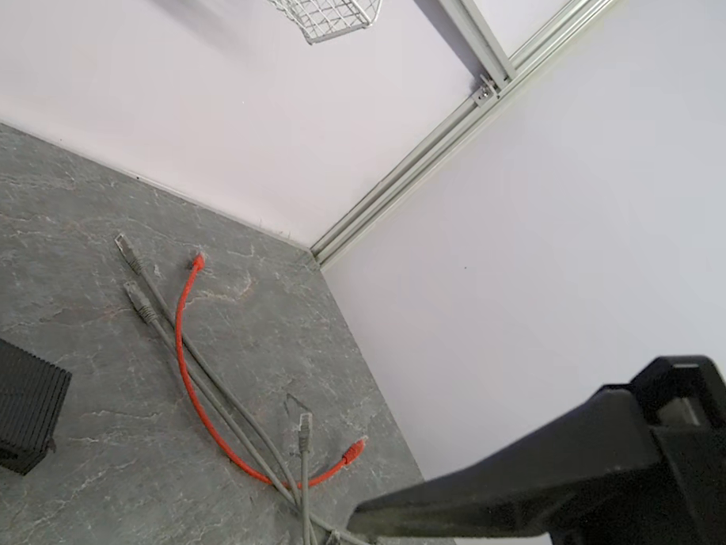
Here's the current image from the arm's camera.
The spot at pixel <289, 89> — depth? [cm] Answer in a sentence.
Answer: From where the picture was taken, the spot at pixel <289, 89> is about 69.8cm away.
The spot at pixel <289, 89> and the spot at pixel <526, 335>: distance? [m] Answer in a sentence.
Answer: The vector from the spot at pixel <289, 89> to the spot at pixel <526, 335> has a length of 0.463m.
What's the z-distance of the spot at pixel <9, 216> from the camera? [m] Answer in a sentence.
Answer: The spot at pixel <9, 216> appears at a camera distance of 0.425m.
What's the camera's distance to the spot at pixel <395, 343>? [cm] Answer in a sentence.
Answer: The spot at pixel <395, 343> lies at roughly 90.3cm from the camera.
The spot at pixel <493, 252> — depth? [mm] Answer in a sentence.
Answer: The distance from the camera to the spot at pixel <493, 252> is 860mm.
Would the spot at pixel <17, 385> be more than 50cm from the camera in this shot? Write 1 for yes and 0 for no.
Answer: 0
